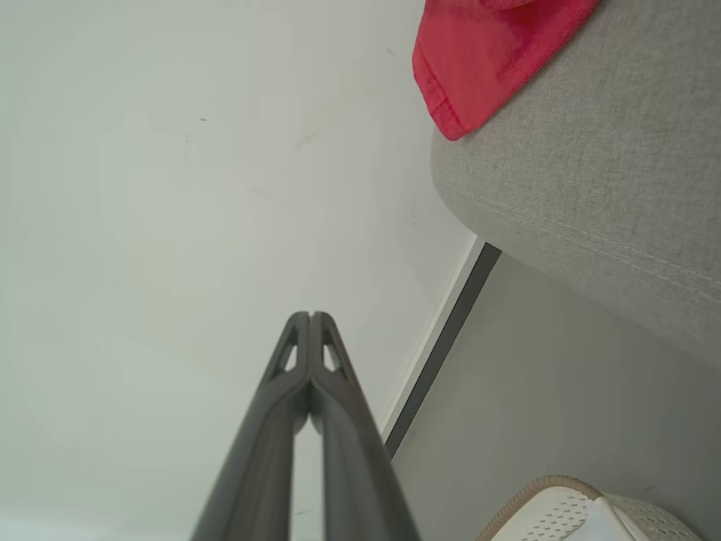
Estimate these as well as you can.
Input: How far from the camera would you say the surface at (385, 422) is (mm)? Tell me briefly.
Output: It's roughly 866 mm from the lens.
Input: What is the distance between the camera and the surface at (659, 380) (mm)? Tell me briefly.
Output: The depth is 461 mm.
Input: Is the camera closer to the surface at (132, 287) than to the surface at (170, 28)? Answer yes or no.
Output: no
Input: Please determine how far apart the surface at (324, 116) and the surface at (385, 422) are. [mm] Tell me briefly.
Output: About 679 mm apart.
Input: How far is the surface at (87, 436) from the surface at (132, 287) (mm)? Tell me briefly.
Output: Looks like 388 mm.
Input: Identify the one closer to the camera: the surface at (87, 436) or the surface at (324, 116). Tell me briefly.
Output: Pretty sure it's the surface at (324, 116).
Input: What is the true 3D distance from the surface at (659, 380) to the surface at (28, 108) (mm)? Tell me briefly.
Output: Close to 928 mm.
